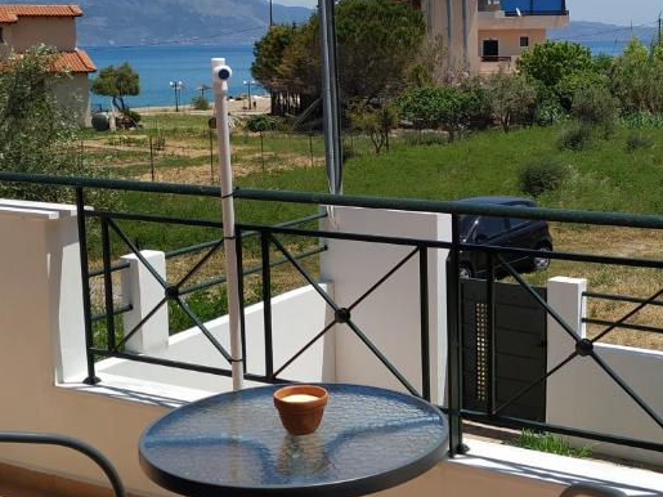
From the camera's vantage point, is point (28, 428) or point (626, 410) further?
point (626, 410)

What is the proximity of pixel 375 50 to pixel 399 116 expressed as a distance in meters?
3.90

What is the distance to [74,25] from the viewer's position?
4744cm

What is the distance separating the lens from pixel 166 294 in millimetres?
3518

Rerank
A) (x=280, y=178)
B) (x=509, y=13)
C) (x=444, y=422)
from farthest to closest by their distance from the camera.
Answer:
(x=509, y=13), (x=280, y=178), (x=444, y=422)

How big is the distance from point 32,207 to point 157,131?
37.2 metres

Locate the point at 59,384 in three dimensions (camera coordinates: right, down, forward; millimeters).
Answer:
(-896, 448, 3482)

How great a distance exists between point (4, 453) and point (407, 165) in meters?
20.0

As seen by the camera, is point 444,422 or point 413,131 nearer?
point 444,422

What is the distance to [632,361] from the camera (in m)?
9.35

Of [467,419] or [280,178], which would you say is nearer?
[467,419]

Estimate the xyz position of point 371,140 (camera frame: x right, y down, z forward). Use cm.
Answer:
(119, -318, 2975)

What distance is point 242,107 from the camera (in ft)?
198

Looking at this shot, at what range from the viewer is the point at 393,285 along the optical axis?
894 centimetres

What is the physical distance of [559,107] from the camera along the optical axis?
32.0 meters

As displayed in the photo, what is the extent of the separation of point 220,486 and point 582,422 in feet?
27.7

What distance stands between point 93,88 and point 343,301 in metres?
54.6

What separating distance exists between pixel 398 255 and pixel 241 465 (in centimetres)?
650

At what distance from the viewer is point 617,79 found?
32367mm

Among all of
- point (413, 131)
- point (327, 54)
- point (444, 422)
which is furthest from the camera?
point (413, 131)

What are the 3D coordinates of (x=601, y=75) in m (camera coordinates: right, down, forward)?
(9.22, -5.91, 33.56)

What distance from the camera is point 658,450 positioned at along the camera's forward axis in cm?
217

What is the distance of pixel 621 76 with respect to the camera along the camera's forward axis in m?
32.5
